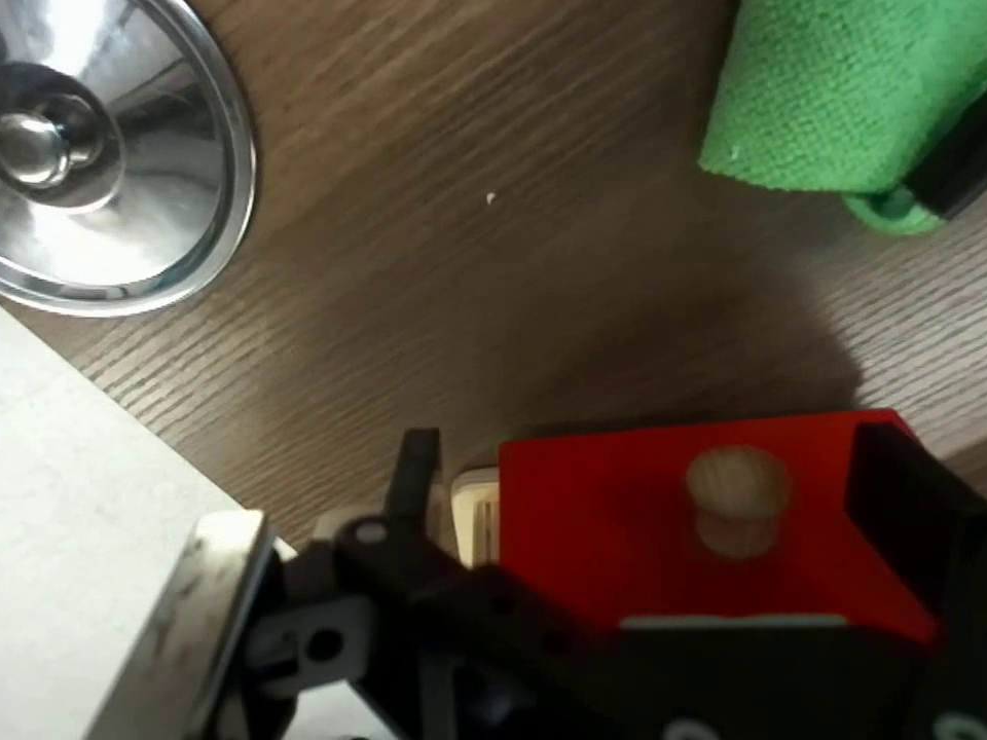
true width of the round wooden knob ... 0.9 inches
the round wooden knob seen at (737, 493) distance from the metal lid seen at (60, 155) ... 7.1 inches
